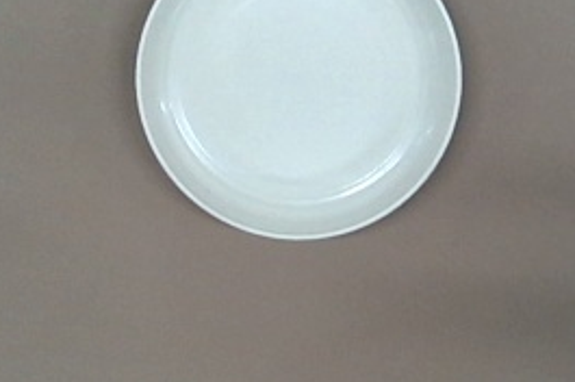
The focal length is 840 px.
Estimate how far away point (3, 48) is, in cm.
53.6
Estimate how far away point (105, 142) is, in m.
0.550
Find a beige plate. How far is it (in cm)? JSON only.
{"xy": [298, 74], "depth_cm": 53.1}
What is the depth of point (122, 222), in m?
0.564
